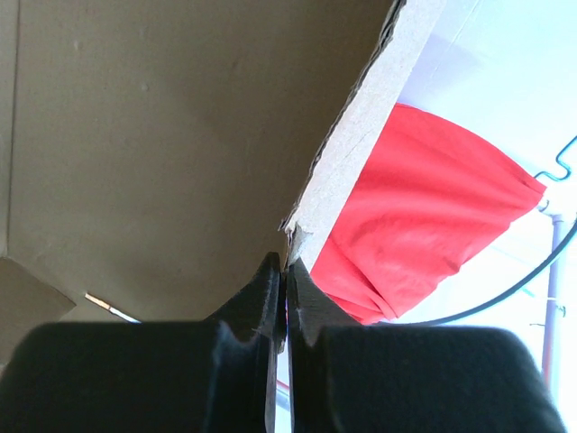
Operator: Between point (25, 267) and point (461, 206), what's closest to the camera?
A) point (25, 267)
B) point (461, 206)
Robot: A
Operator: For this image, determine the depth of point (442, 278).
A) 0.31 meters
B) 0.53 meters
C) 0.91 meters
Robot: B
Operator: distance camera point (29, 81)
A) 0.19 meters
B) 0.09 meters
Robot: A
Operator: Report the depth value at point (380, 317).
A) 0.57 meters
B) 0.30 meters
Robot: A
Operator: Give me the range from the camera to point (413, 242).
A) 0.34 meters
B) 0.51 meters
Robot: B
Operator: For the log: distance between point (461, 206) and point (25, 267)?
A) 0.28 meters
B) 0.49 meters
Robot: B
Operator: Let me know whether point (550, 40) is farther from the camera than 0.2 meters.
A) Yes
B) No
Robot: A
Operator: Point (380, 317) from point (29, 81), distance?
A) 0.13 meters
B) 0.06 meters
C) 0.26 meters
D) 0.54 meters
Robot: D
